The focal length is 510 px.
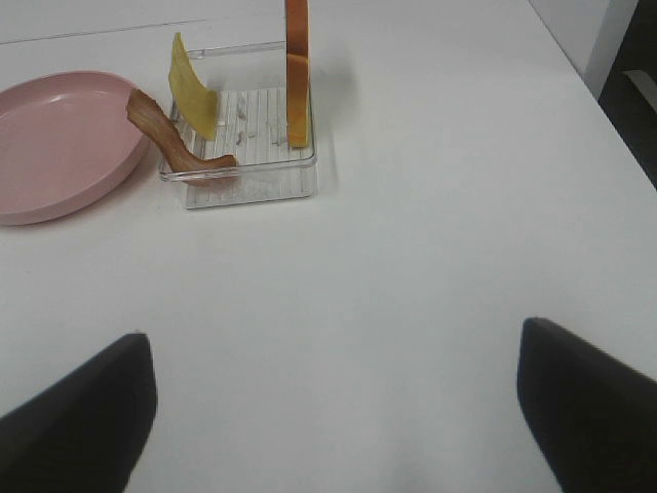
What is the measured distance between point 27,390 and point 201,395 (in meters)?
0.126

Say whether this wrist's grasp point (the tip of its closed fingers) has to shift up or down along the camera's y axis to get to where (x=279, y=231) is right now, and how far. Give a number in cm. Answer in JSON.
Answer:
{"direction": "up", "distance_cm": 2.8}

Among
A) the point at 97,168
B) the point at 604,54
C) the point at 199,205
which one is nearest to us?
the point at 199,205

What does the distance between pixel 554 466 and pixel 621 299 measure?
316 millimetres

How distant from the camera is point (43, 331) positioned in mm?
395

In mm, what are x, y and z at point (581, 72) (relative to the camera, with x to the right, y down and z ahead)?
(277, -170, 569)

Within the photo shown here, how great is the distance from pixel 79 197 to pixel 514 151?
0.394m

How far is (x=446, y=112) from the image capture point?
1.716 ft

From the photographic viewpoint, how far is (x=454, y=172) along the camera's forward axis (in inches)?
18.47

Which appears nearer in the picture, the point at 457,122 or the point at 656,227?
the point at 656,227

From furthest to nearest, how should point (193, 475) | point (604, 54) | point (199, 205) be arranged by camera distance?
point (604, 54) → point (199, 205) → point (193, 475)

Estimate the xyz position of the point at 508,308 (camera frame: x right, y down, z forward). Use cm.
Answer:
(13.1, 5.9, 37.7)

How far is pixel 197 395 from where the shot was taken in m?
0.353

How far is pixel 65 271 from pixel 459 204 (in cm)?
33.7

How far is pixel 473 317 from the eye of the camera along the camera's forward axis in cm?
37.4

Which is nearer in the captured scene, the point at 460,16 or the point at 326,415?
the point at 326,415

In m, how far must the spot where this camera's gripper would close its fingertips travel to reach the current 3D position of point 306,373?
0.247

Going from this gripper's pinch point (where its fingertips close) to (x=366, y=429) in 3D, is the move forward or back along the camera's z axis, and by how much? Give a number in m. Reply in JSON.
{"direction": "forward", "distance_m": 0.208}

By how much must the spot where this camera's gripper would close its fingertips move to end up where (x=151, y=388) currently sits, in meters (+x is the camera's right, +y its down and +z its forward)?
(-0.041, 0.005, -0.003)

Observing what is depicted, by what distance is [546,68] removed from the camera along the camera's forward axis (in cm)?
55.7

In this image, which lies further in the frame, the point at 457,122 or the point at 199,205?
the point at 457,122

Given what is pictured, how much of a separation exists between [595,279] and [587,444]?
331 mm

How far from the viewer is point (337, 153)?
49.7 centimetres

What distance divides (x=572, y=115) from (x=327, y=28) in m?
0.308

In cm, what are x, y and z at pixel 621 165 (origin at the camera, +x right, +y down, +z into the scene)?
(25.9, -5.4, 45.9)

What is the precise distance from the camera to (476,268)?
0.401 m

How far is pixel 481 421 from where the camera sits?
327mm
